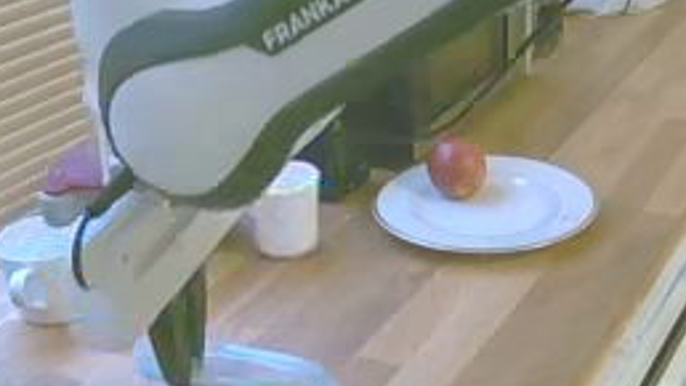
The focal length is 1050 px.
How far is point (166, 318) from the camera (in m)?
0.71
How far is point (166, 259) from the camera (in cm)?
65.0
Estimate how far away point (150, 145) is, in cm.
48.3
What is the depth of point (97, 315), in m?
0.61
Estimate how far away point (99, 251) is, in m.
0.59
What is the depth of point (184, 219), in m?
0.67
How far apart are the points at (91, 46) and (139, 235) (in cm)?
11.1
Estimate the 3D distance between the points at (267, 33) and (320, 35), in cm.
2.4
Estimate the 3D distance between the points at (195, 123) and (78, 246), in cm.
14.8
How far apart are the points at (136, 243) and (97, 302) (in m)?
0.04
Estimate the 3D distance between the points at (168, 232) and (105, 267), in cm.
6.6
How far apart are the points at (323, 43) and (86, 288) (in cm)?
24.1
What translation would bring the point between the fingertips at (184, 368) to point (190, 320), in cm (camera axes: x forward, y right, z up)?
-3.6, 0.9, 3.8
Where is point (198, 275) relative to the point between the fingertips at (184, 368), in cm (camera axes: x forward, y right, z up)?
-3.9, 1.5, 6.9
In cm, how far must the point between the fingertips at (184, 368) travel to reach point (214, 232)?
11.2
